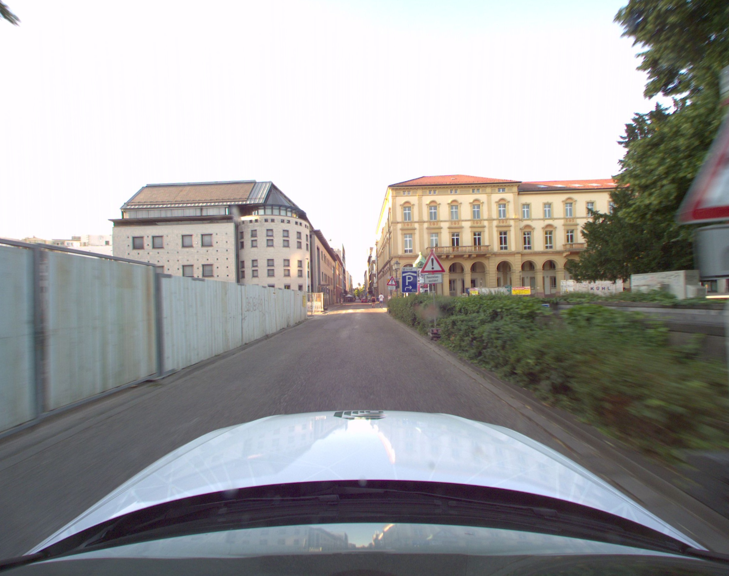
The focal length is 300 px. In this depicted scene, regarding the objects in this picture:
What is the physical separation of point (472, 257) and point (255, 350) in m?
40.6

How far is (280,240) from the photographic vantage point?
3705cm

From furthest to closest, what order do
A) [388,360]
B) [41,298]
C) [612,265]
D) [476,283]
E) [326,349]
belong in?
[476,283] > [612,265] > [326,349] > [388,360] > [41,298]

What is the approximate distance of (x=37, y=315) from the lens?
357 cm

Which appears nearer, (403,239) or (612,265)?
(612,265)

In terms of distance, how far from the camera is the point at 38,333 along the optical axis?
11.4 ft

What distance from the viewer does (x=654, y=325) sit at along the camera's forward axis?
755 cm

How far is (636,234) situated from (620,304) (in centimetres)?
1611

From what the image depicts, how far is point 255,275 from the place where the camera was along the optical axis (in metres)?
36.7

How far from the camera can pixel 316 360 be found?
7533mm

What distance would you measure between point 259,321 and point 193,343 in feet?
15.0

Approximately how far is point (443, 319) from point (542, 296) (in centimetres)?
399

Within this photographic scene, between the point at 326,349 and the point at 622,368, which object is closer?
the point at 622,368

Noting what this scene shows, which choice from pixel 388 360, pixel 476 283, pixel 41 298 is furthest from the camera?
pixel 476 283

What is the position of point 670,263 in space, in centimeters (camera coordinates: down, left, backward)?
(-150, -1887, -1946)

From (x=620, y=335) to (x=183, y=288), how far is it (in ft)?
25.5

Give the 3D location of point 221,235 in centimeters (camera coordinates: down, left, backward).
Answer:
(-616, 1723, -3597)

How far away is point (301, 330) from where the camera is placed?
15074mm

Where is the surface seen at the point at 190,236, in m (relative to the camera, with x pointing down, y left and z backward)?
(-6.12, 21.11, -36.07)

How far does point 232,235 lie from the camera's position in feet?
118

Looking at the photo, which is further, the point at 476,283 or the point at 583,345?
the point at 476,283

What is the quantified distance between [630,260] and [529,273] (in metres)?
30.6

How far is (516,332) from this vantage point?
5420 millimetres
